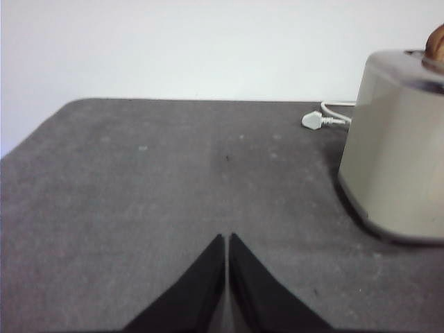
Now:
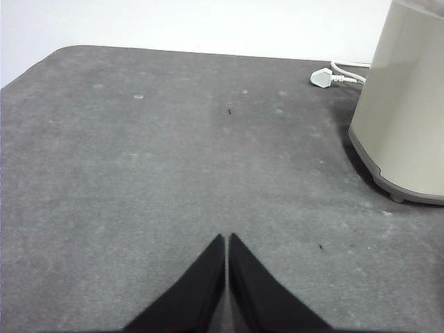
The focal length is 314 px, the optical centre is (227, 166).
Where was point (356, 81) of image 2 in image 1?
[345, 122]
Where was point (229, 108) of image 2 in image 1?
[227, 155]
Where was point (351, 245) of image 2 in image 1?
[343, 288]
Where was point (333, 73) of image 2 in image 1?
[323, 116]
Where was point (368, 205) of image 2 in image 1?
[358, 247]
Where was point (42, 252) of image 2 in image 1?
[60, 308]
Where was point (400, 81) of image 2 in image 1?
[377, 135]
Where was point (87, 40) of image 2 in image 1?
[93, 94]
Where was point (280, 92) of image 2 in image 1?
[274, 136]
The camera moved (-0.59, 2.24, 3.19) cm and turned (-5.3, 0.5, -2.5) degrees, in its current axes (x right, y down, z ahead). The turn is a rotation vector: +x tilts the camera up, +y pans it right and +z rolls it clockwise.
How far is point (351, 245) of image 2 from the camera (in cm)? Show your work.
In image 1: (343, 288)
Lens distortion: small
Corrected for the turn = (343, 288) rotated by (5.3, -0.5, 2.5) degrees = (332, 260)
Shift in x = 332 - 351 = -19 px
Pixels from centre = 332 - 227 = 105 px
Depth = (focal length * move right - pixels from centre * move ahead) / shift = (314 * (-0.59) - 105 * 3.19) / (-19) = (-185.26 - 334.95) / (-19) = -520.21 / (-19) = 27.4 cm
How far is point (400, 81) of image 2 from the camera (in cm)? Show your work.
In image 1: (377, 135)
Lens distortion: small
Corrected for the turn = (377, 135) rotated by (5.3, -0.5, 2.5) degrees = (377, 112)
Shift in y = 112 - 81 = 31 px
Pixels from centre = 112 - 166 = -54 px
Depth = (focal length * move down - pixels from centre * move ahead) / shift = (314 * 2.24 - (-54) * 3.19) / 31 = (703.36 - (-172.26)) / 31 = 875.62 / 31 = 28.2 cm
